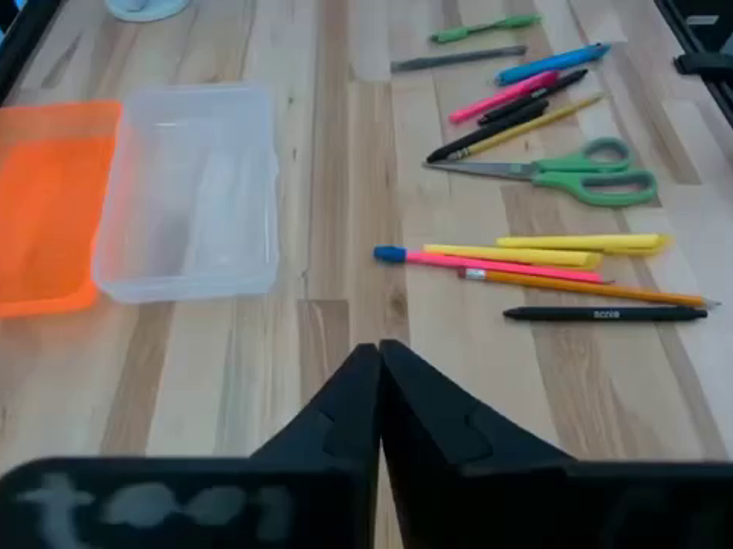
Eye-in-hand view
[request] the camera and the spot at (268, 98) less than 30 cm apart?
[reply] Nope.
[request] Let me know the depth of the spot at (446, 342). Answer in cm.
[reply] Roughly 35.6 cm.
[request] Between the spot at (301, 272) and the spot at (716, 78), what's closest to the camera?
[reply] The spot at (301, 272).
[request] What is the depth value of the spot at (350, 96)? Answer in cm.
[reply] Depth: 50.0 cm.
